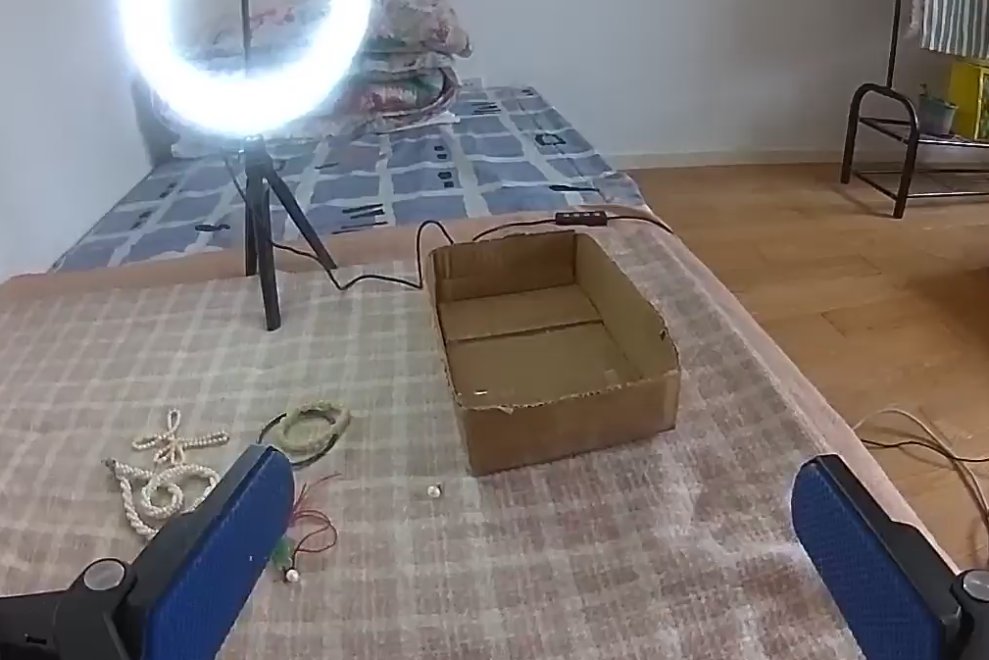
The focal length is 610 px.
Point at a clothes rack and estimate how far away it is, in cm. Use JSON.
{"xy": [915, 133], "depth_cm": 155.3}
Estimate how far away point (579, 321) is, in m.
0.588
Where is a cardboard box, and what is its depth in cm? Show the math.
Pixel: (562, 360)
Edges: (447, 364), (660, 317)
Size in the image = sqrt((660 - 447)^2 + (364 - 317)^2) = 218 px
Physical size ≈ 19.2 cm
Distance from the camera = focal length * physical size / size in the image = 610 * 19.2 / 218 = 53.7 cm
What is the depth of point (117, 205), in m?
1.015
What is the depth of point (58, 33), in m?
0.770
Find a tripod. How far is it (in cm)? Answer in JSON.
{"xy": [263, 178], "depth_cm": 60.1}
